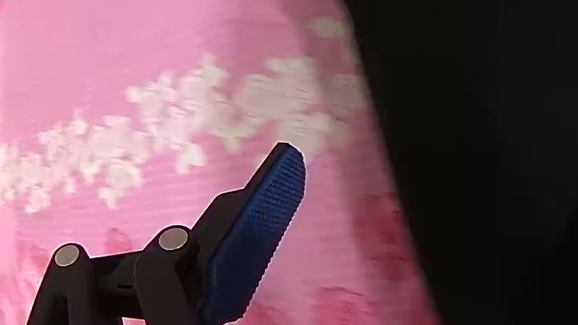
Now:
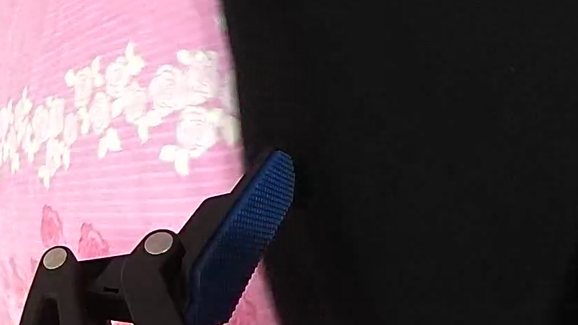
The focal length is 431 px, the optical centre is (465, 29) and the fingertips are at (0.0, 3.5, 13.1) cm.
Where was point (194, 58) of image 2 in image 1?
[288, 65]
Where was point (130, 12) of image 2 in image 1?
[202, 23]
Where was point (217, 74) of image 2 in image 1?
[319, 79]
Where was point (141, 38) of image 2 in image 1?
[220, 49]
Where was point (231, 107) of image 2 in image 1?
[344, 112]
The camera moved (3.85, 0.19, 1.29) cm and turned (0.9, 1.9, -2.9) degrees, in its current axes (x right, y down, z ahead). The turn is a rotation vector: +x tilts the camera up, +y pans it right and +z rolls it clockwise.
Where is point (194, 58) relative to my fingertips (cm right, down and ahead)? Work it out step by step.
Same point in image 1: (288, 65)
Lens distortion: too large to triangulate
Depth ≈ 17.7 cm
Right of the camera ≈ -13.0 cm
Down from the camera ≈ 1.4 cm
From the fingertips = (right, down, depth) - fingertips = (-13.0, 1.4, 17.7) - (0.0, 3.5, 13.1) = (-13.0, -2.1, 4.6) cm
If I closed now, would that point be between the fingertips? no
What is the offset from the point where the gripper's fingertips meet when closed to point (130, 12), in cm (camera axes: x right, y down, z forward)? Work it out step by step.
Same point in image 1: (202, 23)
Lens distortion: too large to triangulate
Depth ≈ 19.2 cm
Right of the camera ≈ -19.2 cm
Down from the camera ≈ -1.0 cm
From the fingertips = (right, down, depth) - fingertips = (-19.2, -1.0, 19.2) - (0.0, 3.5, 13.1) = (-19.2, -4.5, 6.1) cm
If I closed now, would that point be between the fingertips? no
